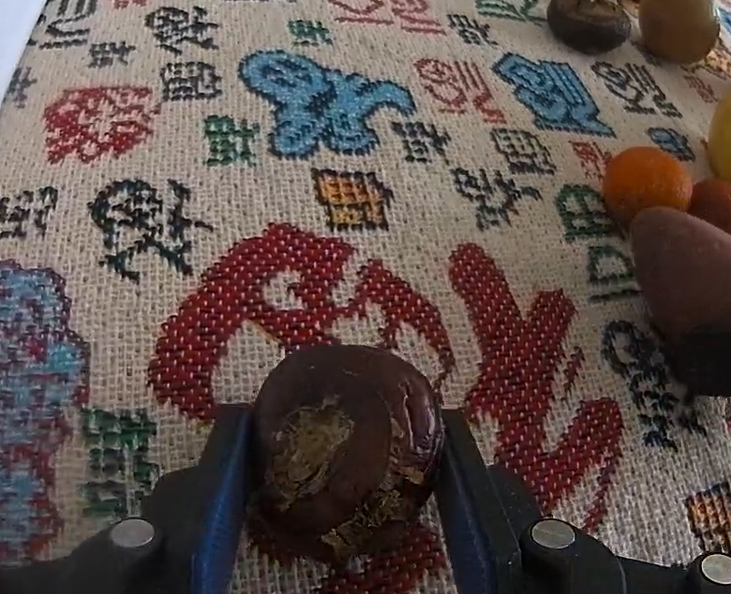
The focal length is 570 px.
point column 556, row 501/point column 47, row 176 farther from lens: point column 47, row 176
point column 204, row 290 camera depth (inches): 6
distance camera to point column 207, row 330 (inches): 5
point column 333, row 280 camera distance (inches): 6
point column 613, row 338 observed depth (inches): 6
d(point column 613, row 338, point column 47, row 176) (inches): 7
